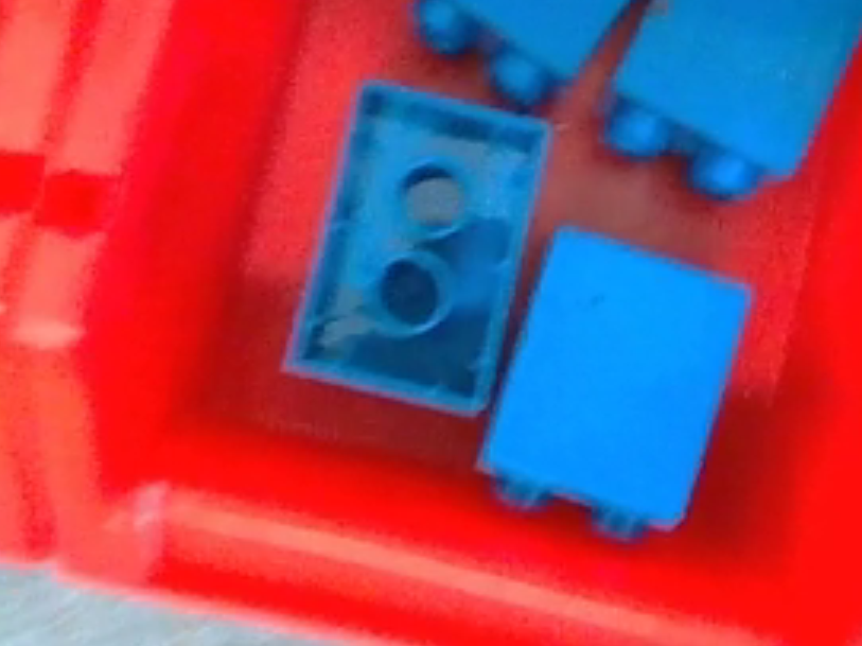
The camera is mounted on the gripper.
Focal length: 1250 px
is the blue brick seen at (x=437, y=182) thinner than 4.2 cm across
yes

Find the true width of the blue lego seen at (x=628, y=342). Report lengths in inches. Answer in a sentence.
The blue lego seen at (x=628, y=342) is approximately 1.3 in in width.

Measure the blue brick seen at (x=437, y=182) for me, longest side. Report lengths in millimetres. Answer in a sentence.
In real life, the blue brick seen at (x=437, y=182) is about 47 mm long.

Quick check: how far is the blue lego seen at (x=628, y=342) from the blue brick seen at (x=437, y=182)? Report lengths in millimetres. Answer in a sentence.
A straight line from the blue lego seen at (x=628, y=342) to the blue brick seen at (x=437, y=182) would be 40 mm long.

